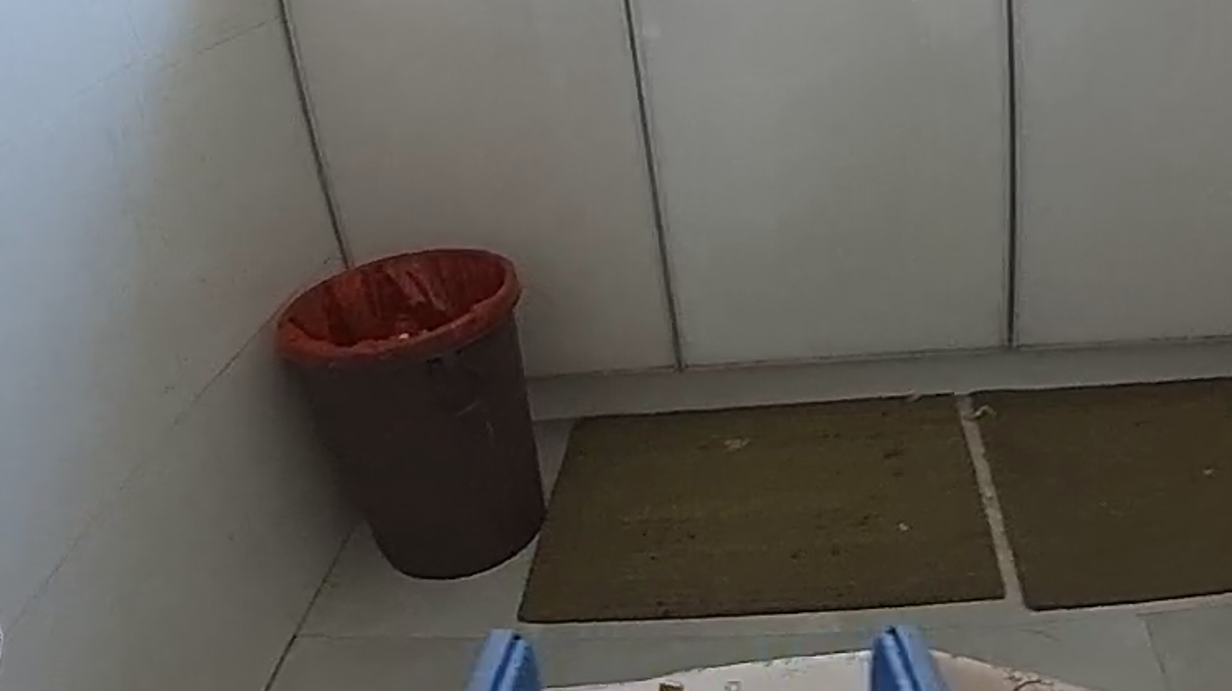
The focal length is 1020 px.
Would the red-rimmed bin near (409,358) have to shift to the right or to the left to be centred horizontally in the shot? Right
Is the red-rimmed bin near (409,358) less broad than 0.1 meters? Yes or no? No
